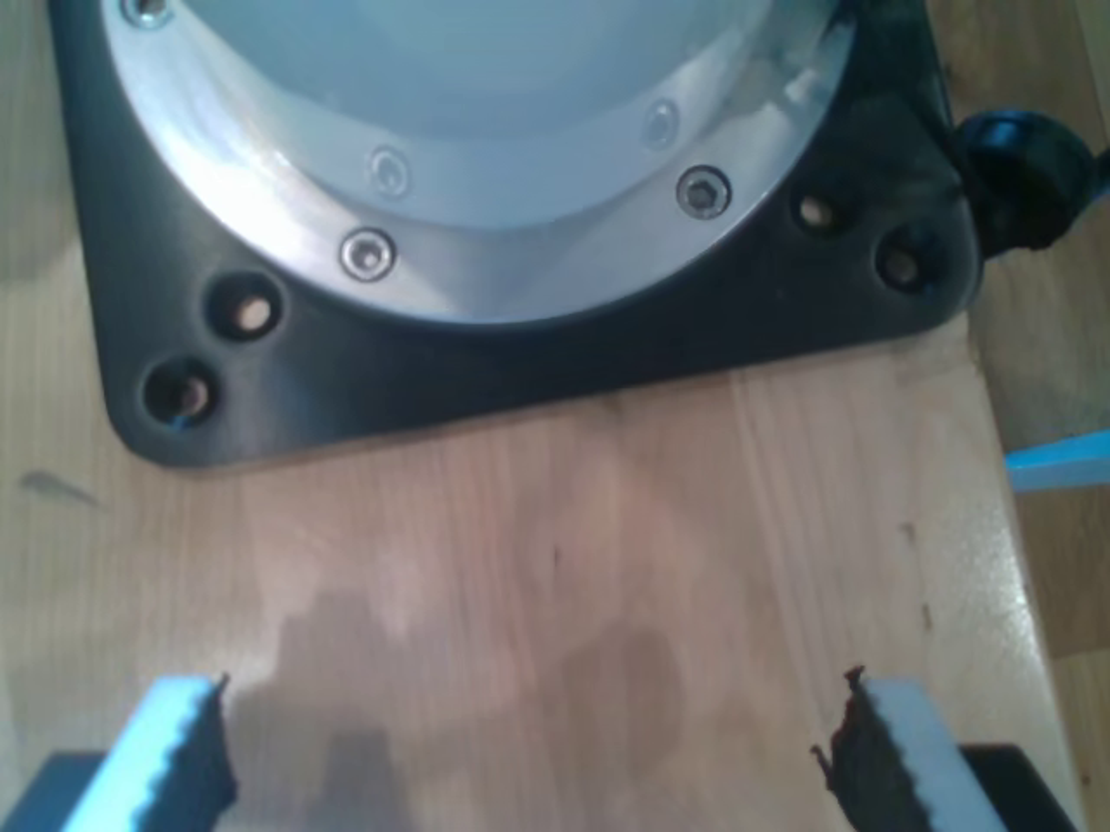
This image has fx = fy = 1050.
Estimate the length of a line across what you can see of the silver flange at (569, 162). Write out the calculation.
True size ≈ 9.6 cm
Edge pixels: (165, 162), (793, 162)
Size in the image = 793 - 165 = 628 px
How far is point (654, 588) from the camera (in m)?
0.18
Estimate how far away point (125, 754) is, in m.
0.11
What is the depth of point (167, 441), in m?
0.17
